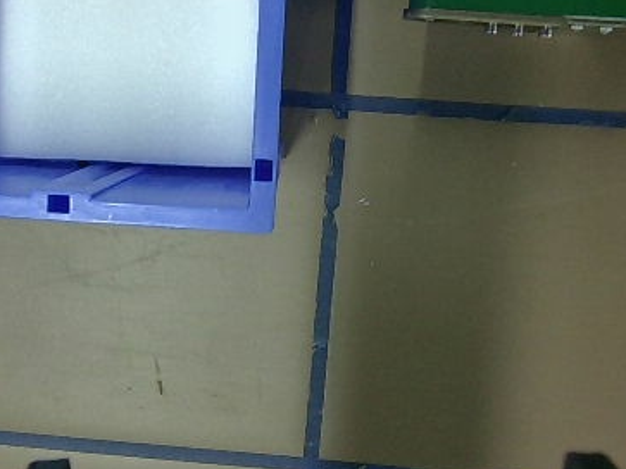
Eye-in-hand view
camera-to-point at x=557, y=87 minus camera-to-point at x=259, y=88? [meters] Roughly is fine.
0.13 m
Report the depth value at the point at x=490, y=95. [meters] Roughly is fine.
0.49 m
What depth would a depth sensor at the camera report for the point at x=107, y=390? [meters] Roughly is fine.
0.52 m
